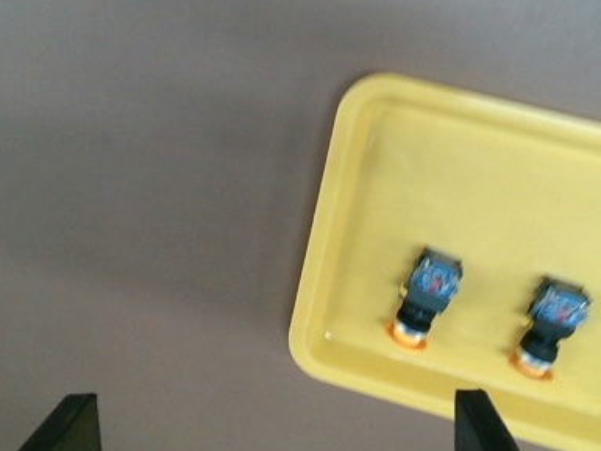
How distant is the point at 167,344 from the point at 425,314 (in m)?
0.247

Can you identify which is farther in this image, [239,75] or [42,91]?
[42,91]

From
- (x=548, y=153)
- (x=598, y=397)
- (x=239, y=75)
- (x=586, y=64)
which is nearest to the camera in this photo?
(x=586, y=64)

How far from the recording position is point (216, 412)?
1.957 ft

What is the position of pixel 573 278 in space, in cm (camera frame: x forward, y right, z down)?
(47.3, 21.6, 4.2)

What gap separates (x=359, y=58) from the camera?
1.461ft

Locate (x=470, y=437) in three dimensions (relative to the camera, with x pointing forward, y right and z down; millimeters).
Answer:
(135, 37, 47)

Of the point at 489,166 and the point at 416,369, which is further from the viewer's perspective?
the point at 416,369

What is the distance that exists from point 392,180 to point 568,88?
0.146 metres

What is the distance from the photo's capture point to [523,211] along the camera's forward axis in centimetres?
46.3

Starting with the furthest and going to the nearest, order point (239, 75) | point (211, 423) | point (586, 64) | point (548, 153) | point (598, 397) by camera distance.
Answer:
1. point (211, 423)
2. point (598, 397)
3. point (239, 75)
4. point (548, 153)
5. point (586, 64)

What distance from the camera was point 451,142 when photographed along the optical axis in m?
0.455

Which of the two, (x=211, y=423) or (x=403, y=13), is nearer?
(x=403, y=13)

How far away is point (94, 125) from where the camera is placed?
514 mm

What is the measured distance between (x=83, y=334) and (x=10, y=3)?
0.309 metres

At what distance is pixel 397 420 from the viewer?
0.556 metres

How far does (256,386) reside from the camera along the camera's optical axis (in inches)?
22.63

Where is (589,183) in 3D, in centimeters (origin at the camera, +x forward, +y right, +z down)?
(44.3, 21.6, -3.2)

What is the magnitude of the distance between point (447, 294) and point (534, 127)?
0.142 metres

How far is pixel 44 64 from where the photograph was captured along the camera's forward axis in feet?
1.653

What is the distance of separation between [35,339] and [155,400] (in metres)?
0.134

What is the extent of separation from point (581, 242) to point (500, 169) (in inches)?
3.38

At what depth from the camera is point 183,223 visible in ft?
1.739
